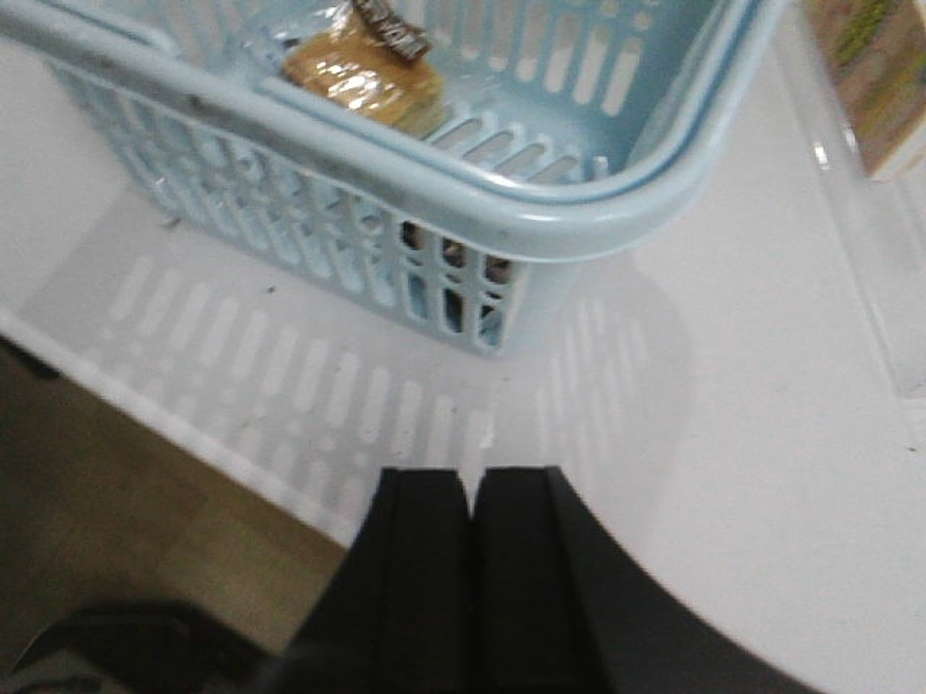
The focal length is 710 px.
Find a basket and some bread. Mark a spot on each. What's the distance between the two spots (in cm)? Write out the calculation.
Basket: pixel (589, 107), depth ≈ 42.9 cm
Bread: pixel (342, 64), depth ≈ 40.1 cm
Offset in the image plane ≈ 14.5 cm
Depth offset = 42.9 - 40.1 = 2.8 cm
Straight-line distance = sqrt(offset in the image plane^2 + depth offset^2) = sqrt(14.5^2 + 2.8^2) = 14.8 cm
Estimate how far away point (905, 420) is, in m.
0.39
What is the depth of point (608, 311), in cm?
40.8
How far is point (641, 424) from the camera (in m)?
0.38
